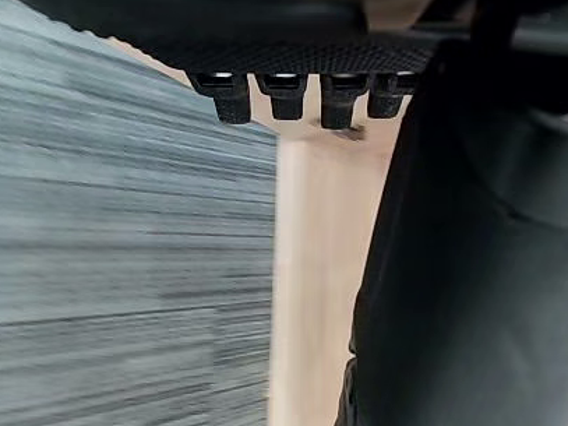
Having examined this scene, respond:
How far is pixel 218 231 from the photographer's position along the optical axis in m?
0.738

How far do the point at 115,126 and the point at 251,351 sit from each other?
0.448 meters

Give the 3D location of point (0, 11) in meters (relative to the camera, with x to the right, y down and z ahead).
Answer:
(-0.367, -0.261, 0.548)

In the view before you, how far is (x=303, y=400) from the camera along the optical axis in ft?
2.469

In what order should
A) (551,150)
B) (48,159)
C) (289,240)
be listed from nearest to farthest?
(551,150) < (48,159) < (289,240)

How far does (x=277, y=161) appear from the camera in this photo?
0.823m

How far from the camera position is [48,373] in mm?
576

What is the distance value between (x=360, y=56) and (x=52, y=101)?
0.627 m

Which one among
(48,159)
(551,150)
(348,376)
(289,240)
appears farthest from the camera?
(289,240)

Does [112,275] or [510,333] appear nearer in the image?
[510,333]

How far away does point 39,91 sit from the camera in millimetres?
575

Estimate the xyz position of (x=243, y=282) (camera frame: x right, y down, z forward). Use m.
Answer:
(-0.072, 0.125, 0.766)

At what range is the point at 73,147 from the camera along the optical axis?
599 mm

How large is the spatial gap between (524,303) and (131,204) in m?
0.653

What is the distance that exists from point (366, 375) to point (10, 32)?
0.667m

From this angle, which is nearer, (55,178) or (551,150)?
(551,150)

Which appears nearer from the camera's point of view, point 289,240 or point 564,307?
point 564,307

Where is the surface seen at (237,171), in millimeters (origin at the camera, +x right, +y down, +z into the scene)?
(-84, -78, 766)

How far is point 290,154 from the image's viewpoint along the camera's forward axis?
79.0 centimetres

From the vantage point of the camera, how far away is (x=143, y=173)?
656 mm

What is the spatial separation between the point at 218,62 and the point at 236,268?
0.699m

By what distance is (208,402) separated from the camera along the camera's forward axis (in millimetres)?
715

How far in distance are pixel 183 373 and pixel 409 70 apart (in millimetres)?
702
